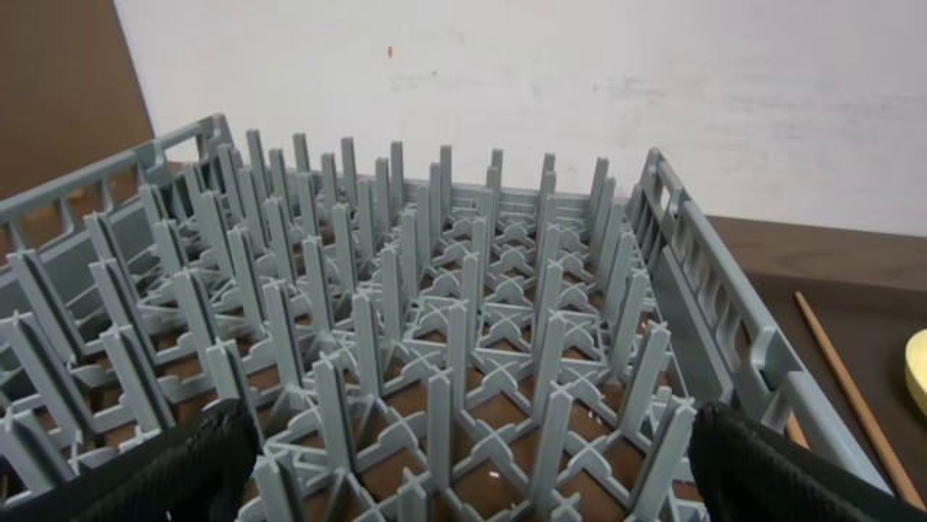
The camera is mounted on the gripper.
How far must you still advance to be level with the thin wooden chopstick at pixel (900, 479)? Roughly is fine. Tell me briefly. Roughly 12 cm ahead of the tips.
In which lateral direction, left or right, does the thin wooden chopstick at pixel (900, 479) sit relative to the gripper? Tell me briefly. Right, as far as I can tell.
wrist camera: gripper needs up or down to point at the thin wooden chopstick at pixel (900, 479)? Tell me briefly. Needs to go down.
